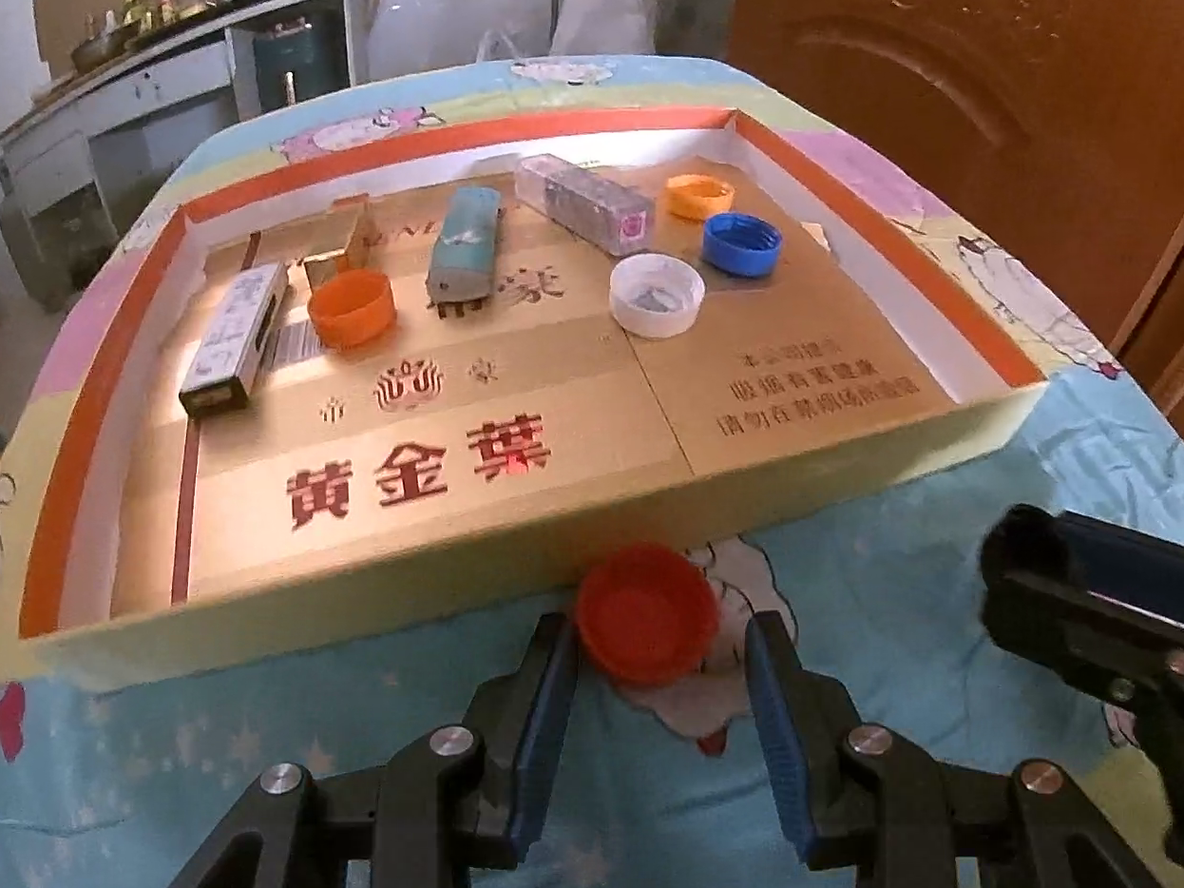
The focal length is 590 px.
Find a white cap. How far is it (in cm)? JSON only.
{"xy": [658, 297], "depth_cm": 18.7}
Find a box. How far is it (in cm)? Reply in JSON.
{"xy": [520, 551], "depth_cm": 11.4}
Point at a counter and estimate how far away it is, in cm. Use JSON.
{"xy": [387, 727], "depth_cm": 10.8}
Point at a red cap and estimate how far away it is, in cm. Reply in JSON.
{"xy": [648, 615], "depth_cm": 12.3}
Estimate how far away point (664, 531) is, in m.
0.13
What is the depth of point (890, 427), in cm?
13.3
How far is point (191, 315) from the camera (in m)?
0.18
